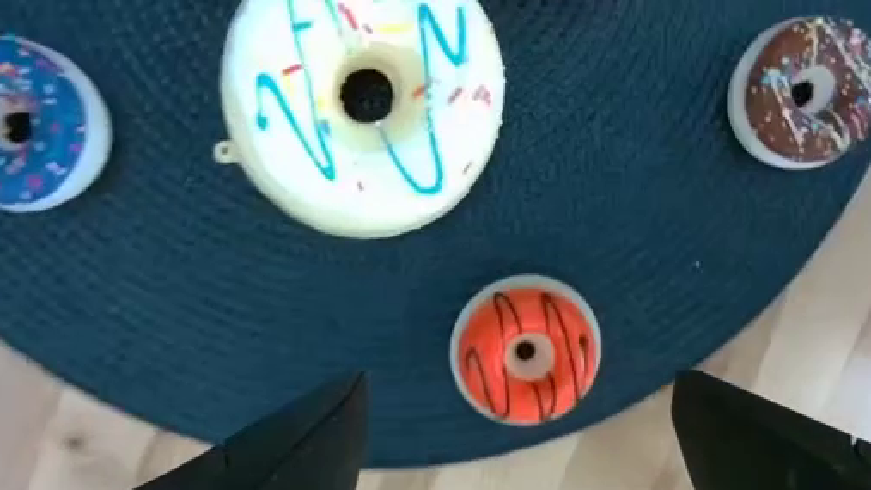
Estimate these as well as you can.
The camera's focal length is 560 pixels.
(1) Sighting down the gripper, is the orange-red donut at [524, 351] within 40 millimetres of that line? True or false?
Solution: True
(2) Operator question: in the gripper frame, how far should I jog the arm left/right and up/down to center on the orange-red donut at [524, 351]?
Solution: Right by 0.2 inches and down by 0.9 inches
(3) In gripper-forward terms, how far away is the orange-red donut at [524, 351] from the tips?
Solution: ~2.7 inches
